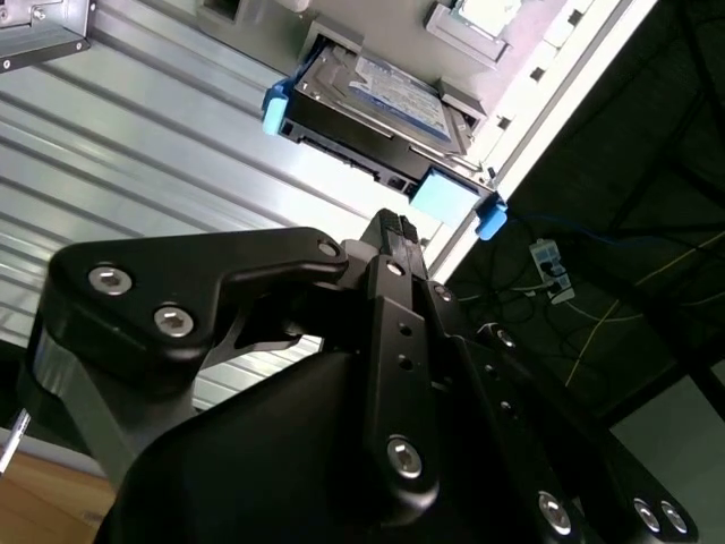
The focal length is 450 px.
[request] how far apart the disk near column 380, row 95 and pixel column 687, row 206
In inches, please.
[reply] 51.4 in
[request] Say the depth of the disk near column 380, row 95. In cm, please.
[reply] 23.3 cm
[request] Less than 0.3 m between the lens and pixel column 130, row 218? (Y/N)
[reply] N
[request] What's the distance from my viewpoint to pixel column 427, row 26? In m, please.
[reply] 0.289 m
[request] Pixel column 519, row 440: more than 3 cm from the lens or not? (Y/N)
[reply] Y
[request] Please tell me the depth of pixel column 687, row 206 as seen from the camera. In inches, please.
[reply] 47.3 in
